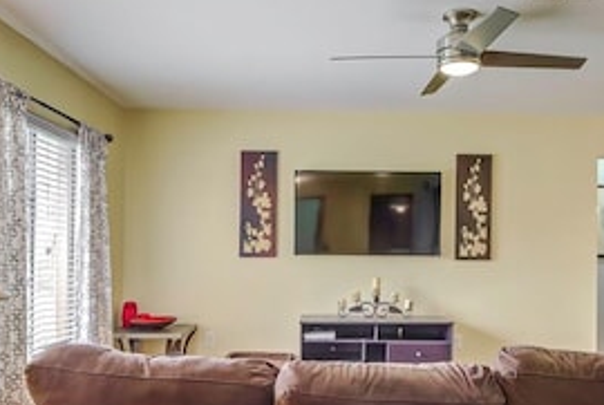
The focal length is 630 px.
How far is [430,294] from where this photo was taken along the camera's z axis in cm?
530

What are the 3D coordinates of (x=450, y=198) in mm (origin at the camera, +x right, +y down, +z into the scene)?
(1290, -25, 5350)

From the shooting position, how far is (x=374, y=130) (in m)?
5.42

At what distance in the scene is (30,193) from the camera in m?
3.57

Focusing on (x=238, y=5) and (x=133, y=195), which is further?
(x=133, y=195)

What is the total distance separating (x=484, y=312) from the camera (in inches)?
207

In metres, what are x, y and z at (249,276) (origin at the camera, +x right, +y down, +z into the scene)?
(-0.43, 0.64, 5.35)

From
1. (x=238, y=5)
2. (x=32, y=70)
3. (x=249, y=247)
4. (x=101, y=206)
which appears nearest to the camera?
(x=238, y=5)

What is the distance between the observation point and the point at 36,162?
391cm

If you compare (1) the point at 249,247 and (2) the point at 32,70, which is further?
(1) the point at 249,247

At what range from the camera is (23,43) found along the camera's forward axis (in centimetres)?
370

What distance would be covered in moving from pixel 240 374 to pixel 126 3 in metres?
2.21

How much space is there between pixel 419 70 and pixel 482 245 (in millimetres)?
1835

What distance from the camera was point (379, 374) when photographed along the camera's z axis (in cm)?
166

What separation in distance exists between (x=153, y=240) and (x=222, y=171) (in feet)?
2.72

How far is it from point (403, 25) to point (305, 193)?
2.18 metres

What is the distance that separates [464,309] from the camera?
17.3ft

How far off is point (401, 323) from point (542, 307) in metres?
1.36

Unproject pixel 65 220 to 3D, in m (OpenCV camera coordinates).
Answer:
(-1.56, 0.14, 4.29)

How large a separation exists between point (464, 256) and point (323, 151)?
150 centimetres

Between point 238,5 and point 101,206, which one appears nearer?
point 238,5

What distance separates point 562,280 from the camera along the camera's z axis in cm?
523

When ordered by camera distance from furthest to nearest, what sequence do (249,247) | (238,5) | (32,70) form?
(249,247)
(32,70)
(238,5)
